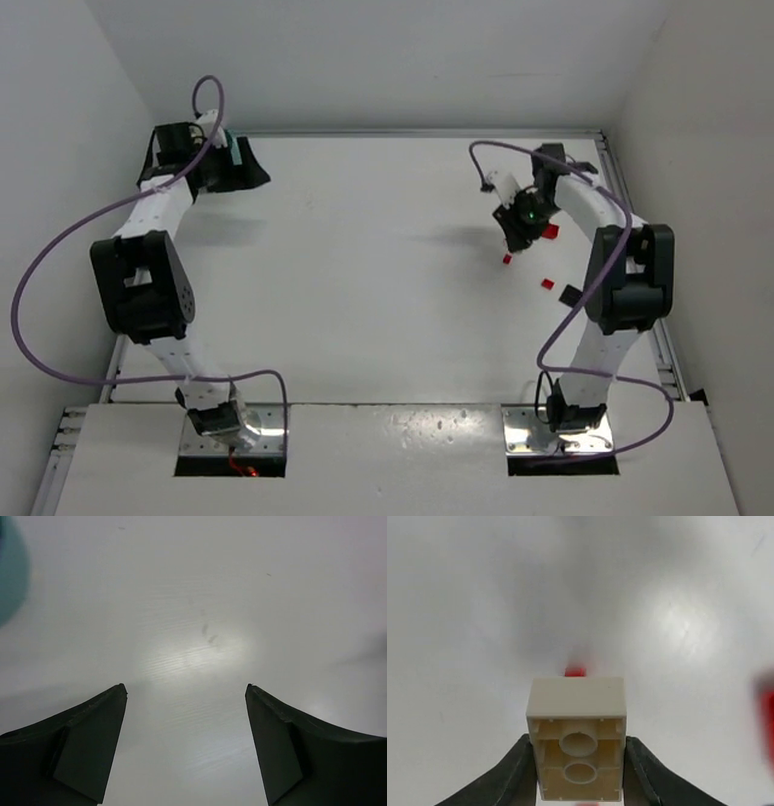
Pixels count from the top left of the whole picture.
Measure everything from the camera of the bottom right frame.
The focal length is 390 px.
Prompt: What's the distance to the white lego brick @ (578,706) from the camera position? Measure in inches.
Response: 4.8 inches from the camera.

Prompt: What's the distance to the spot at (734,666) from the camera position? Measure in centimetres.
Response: 20.9 centimetres or so.

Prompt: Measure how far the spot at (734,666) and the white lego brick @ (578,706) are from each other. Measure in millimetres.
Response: About 121 millimetres apart.

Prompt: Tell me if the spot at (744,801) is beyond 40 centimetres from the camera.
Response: no

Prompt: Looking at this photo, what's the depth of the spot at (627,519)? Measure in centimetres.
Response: Close to 18.5 centimetres.

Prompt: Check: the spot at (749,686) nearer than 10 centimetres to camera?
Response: no

